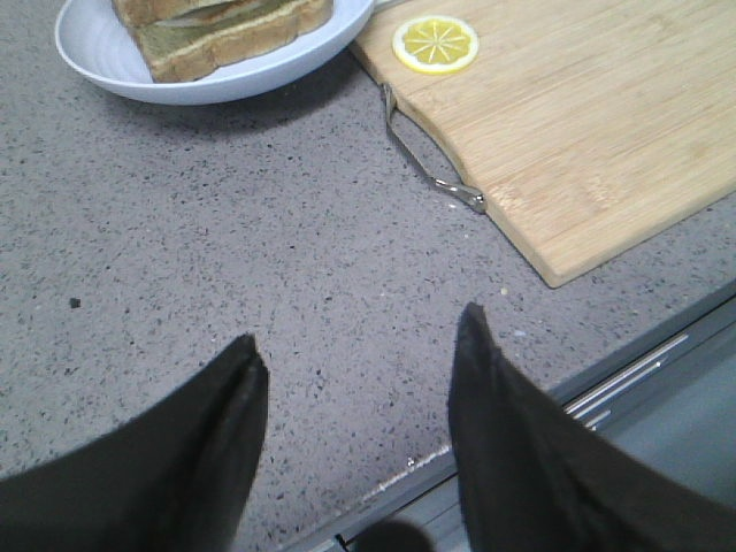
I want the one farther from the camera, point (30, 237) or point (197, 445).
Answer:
point (30, 237)
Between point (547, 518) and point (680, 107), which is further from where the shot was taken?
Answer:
point (680, 107)
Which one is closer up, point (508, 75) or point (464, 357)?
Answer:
point (464, 357)
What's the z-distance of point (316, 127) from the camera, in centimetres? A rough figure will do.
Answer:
37
